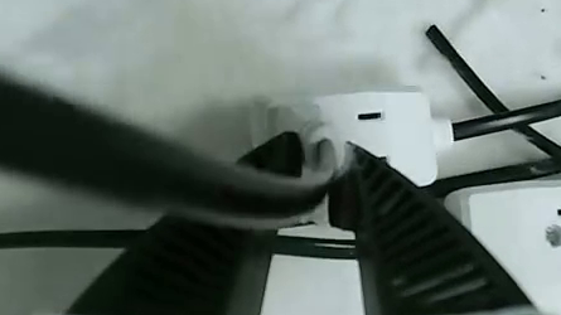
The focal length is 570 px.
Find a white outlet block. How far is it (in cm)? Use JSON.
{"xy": [557, 232], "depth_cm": 15.0}
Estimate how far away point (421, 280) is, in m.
0.091
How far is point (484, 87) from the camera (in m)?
0.176
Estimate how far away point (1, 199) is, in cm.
14.7
